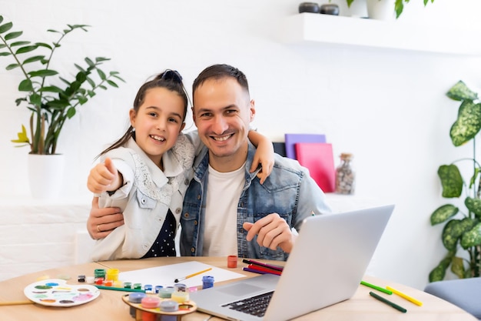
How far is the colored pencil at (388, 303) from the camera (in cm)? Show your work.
Edges: (369, 292), (406, 312)
Real size parallel to the image plane ≈ 9.5 cm
Size in pixels = √((406 - 369)² + (312 - 292)²) = 42 px
Focal length ≈ 600 px
Depth = focal length · real size / size in pixels = 600 · 9.5 / 42 = 135.7 cm
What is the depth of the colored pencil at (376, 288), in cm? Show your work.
Edges: (360, 281), (392, 293)
Real size parallel to the image plane ≈ 8.3 cm
Size in pixels = √((392 - 360)² + (293 - 281)²) = 34 px
Depth = focal length · real size / size in pixels = 600 · 8.3 / 34 = 146.5 cm
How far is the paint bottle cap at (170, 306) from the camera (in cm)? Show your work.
Edges: (159, 305), (178, 305)
Real size parallel to the image plane ≈ 3.6 cm
Size in pixels = 178 - 159 = 19 px
Depth = focal length · real size / size in pixels = 600 · 3.6 / 19 = 113.7 cm
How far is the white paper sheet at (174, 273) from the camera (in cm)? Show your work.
Edges: (119, 280), (244, 275)
Real size parallel to the image plane ≈ 32.2 cm
Size in pixels = √((244 - 119)² + (280 - 275)²) = 125 px
Depth = focal length · real size / size in pixels = 600 · 32.2 / 125 = 154.6 cm
